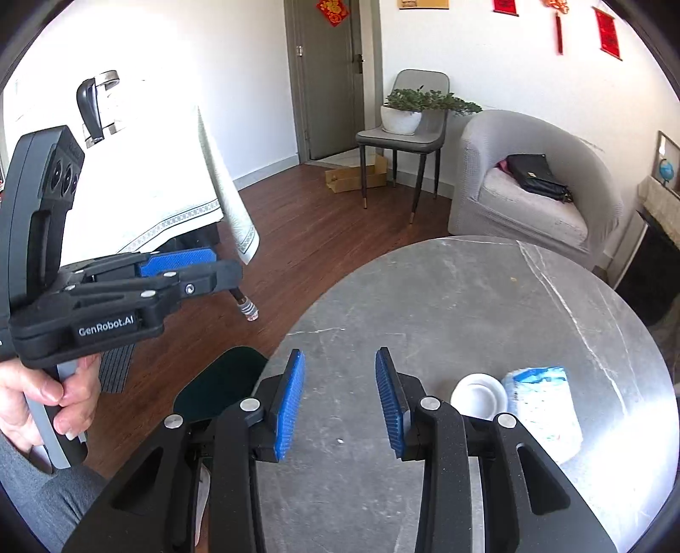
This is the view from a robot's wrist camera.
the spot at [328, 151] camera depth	231.3 cm.
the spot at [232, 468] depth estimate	5.0 cm.
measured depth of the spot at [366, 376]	17.5 cm.
